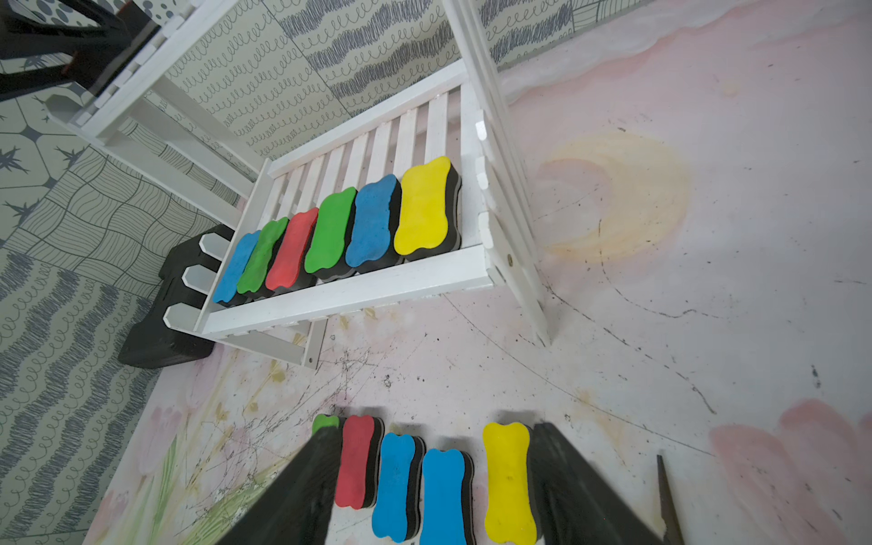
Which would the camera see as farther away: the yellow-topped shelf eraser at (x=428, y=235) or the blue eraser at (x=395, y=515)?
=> The blue eraser
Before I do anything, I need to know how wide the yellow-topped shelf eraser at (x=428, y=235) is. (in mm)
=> Roughly 38 millimetres
